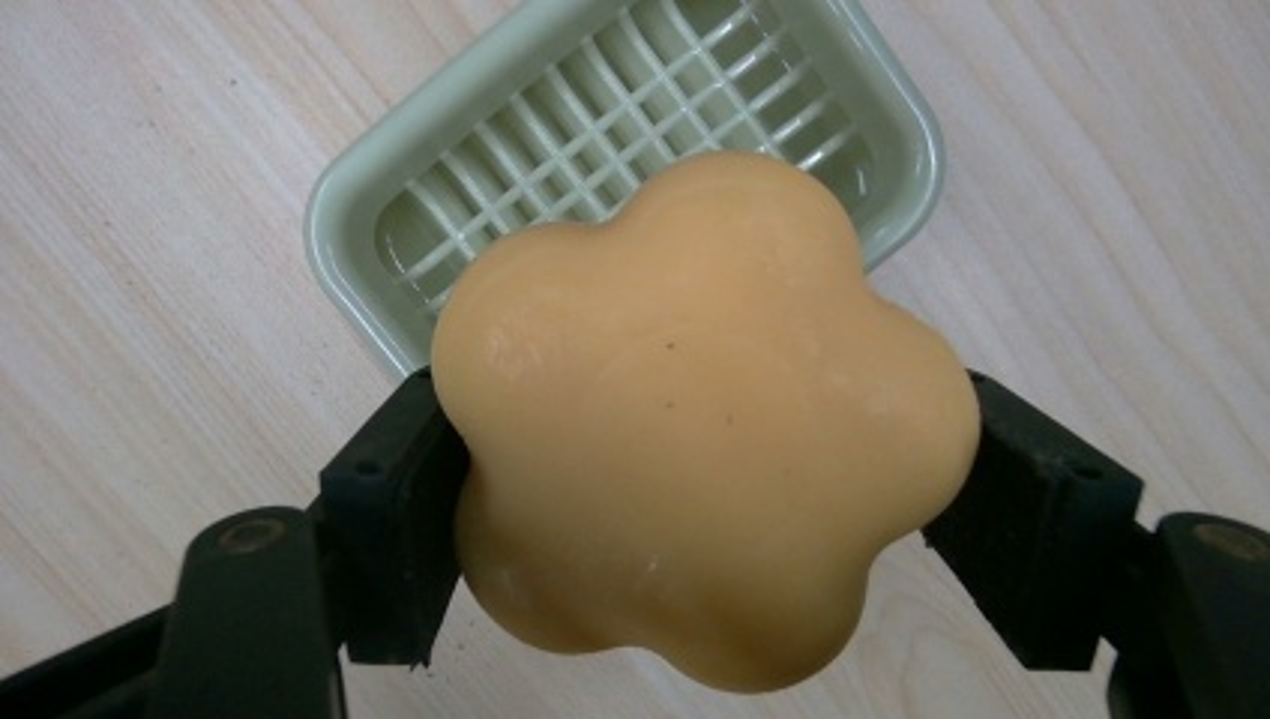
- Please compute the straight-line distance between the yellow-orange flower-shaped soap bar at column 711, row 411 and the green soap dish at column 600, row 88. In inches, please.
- 4.2 inches
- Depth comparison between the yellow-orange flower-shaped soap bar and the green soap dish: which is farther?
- The green soap dish
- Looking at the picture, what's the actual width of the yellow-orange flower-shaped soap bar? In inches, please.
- 2.3 inches
